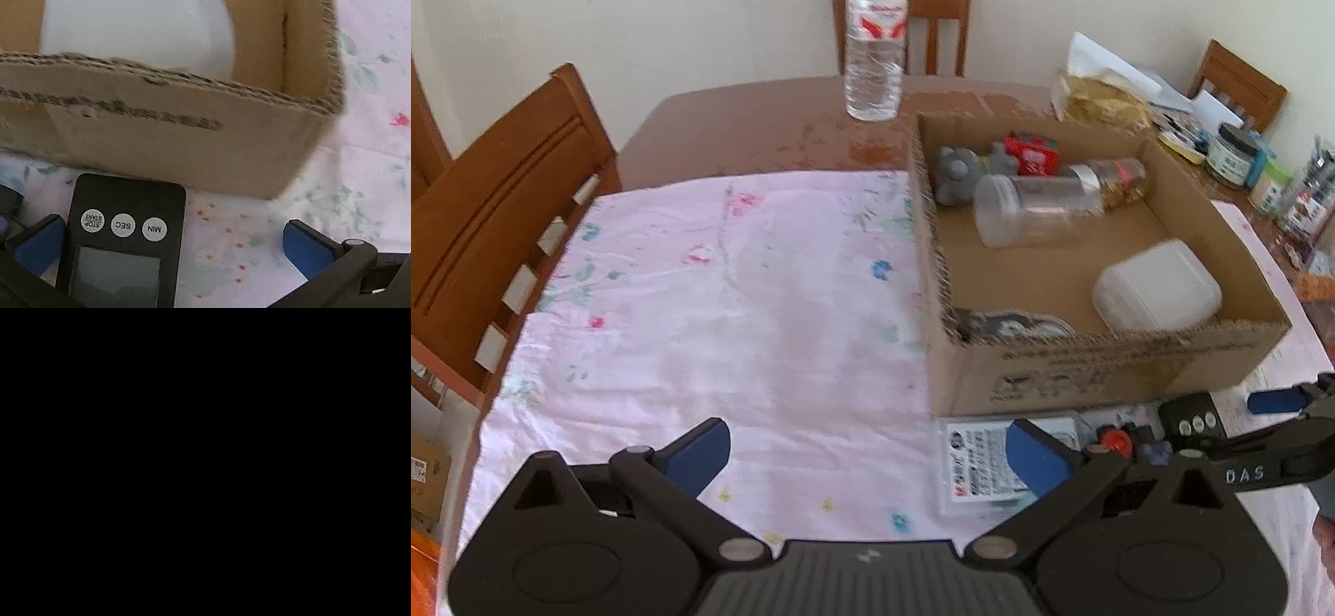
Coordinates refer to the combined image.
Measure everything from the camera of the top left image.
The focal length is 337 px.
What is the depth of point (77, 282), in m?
0.118
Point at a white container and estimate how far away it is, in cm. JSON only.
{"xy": [138, 23], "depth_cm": 13.3}
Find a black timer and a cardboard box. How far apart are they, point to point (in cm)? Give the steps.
Black timer: at (123, 238), depth ≈ 12.6 cm
Cardboard box: at (107, 113), depth ≈ 10.7 cm
Difference in the image plane ≈ 4.7 cm
Depth difference = 12.6 - 10.7 = 1.9 cm
Total distance = sqrt(difference in the image plane^2 + depth difference^2) = sqrt(4.7^2 + 1.9^2) = 5.1 cm
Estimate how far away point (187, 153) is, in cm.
12.0
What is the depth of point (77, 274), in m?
0.119
